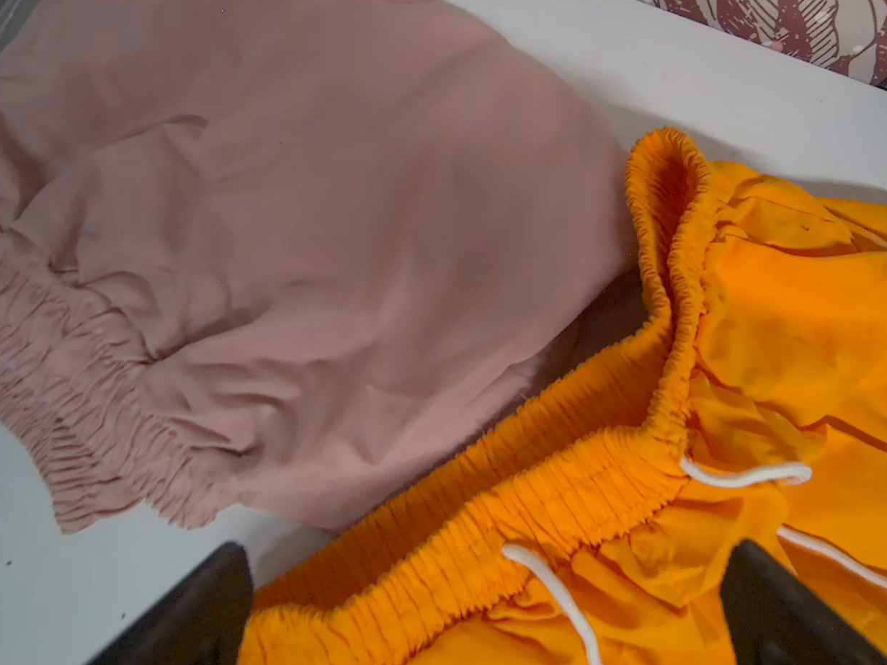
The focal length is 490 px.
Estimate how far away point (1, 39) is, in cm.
29.6
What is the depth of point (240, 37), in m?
0.237
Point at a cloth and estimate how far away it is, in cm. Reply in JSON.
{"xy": [249, 236], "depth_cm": 20.8}
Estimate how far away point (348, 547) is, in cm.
21.2
